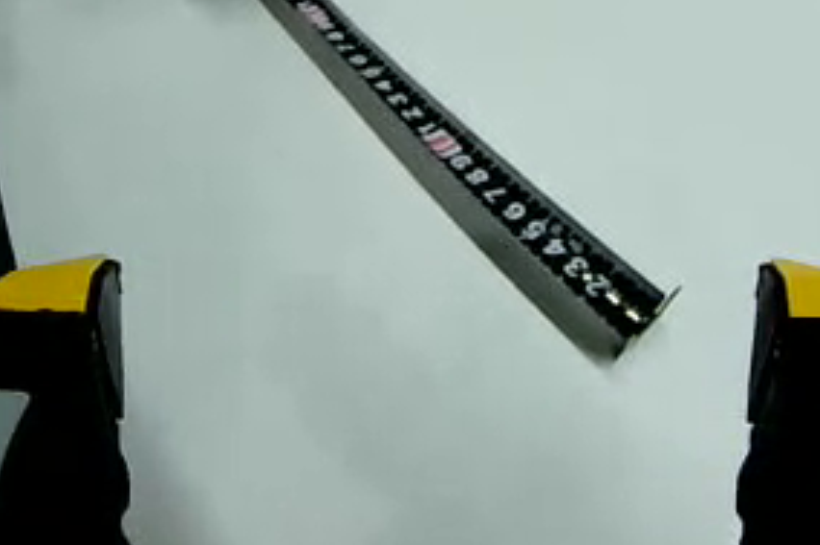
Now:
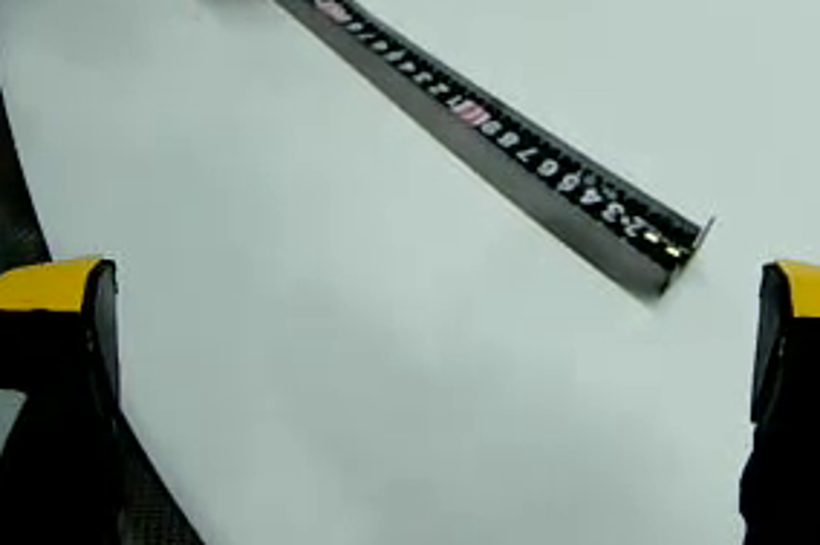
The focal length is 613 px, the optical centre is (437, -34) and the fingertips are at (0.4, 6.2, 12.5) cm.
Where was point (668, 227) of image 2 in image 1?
[631, 288]
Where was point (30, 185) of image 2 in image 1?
out of view
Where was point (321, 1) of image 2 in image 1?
[305, 5]
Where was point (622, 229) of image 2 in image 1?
[583, 287]
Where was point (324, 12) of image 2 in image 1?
[306, 17]
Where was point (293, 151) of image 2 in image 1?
[260, 161]
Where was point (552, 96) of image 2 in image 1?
[523, 126]
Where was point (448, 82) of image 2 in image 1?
[423, 106]
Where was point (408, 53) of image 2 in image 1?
[386, 70]
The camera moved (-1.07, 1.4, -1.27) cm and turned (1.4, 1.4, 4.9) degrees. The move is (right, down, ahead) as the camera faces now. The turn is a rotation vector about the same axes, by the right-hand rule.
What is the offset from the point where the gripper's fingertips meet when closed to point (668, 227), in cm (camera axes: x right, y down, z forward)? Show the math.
In image 1: (631, 288)
Lens distortion: too large to triangulate
Depth: about 18.3 cm
Right of the camera: about 7.8 cm
Down from the camera: about 8.8 cm
Offset = (right, down, depth) - fingertips = (7.8, 8.8, 18.3) - (0.4, 6.2, 12.5) = (7.4, 2.6, 5.8) cm
If I closed now, would that point be between the fingertips? no
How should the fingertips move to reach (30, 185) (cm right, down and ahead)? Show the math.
In image 1: out of view, so can't triangulate
Depth: about 22.1 cm
Right of the camera: about -18.6 cm
Down from the camera: about 10.0 cm
Offset = (right, down, depth) - fingertips = (-18.6, 10.0, 22.1) - (0.4, 6.2, 12.5) = (-19.0, 3.8, 9.6) cm
If I closed now, would that point be between the fingertips? no
